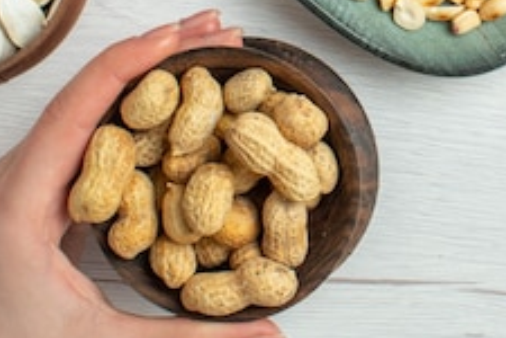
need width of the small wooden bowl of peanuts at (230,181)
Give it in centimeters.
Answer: My estimate is 9.3 centimeters.
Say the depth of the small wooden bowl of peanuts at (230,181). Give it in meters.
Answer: 0.661 meters or so.
